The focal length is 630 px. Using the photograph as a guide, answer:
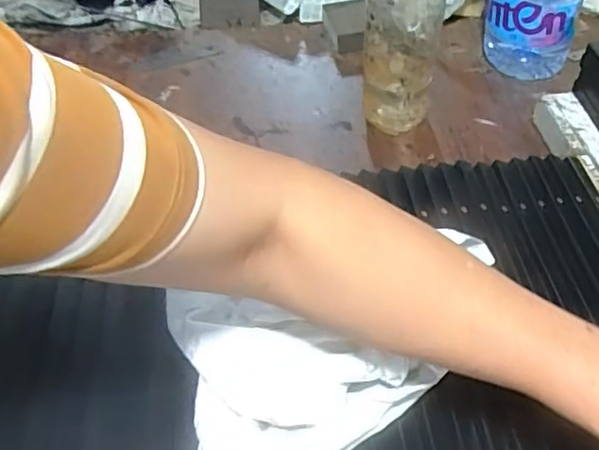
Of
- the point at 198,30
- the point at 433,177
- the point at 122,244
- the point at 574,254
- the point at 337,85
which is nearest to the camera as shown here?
the point at 122,244

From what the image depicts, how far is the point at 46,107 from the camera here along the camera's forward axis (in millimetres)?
238

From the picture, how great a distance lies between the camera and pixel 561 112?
594mm

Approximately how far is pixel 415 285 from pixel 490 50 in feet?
1.65

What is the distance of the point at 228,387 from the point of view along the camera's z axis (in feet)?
1.36

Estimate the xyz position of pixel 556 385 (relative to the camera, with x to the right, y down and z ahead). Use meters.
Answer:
(0.129, 0.081, 0.304)

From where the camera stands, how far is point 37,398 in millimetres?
460

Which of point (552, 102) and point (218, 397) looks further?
point (552, 102)

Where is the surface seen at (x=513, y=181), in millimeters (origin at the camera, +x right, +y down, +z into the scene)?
(193, -38, 543)

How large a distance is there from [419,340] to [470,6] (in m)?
0.58

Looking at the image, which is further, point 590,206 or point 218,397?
point 590,206

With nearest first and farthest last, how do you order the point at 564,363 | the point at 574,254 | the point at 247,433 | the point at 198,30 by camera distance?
the point at 564,363
the point at 247,433
the point at 574,254
the point at 198,30

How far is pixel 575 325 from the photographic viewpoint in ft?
1.05

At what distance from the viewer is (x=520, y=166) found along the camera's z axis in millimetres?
559

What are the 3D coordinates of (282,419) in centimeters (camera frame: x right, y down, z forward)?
(-0.7, 11.7, 40.4)

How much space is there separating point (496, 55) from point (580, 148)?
0.20 meters

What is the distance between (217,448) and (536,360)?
19.8 centimetres

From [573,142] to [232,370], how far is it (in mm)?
378

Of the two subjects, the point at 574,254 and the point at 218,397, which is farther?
the point at 574,254

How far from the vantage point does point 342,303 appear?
322 mm

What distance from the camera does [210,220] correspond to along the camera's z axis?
0.959 ft

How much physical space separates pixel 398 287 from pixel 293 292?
0.05 m

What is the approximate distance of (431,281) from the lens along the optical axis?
12.25 inches
